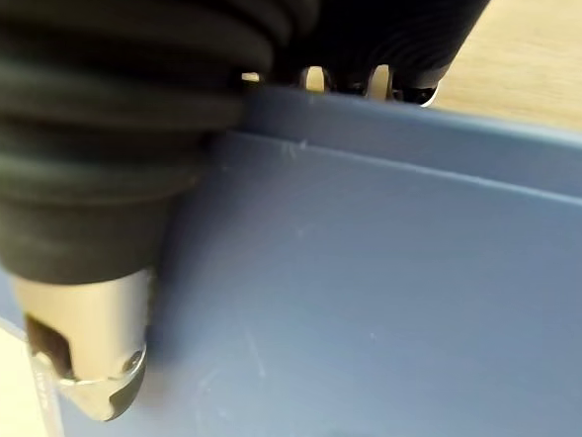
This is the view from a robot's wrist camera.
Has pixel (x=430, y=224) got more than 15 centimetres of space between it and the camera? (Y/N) N
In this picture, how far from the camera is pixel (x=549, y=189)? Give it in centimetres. Around 7.2 centimetres.
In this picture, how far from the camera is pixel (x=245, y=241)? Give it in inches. 3.5 inches, roughly.
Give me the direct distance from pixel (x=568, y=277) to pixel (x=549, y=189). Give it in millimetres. Roughly 21 millimetres in a straight line.
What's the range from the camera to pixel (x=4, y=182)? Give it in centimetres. Pixel (x=4, y=182) sits about 5.7 centimetres away.
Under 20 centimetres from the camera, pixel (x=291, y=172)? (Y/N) Y
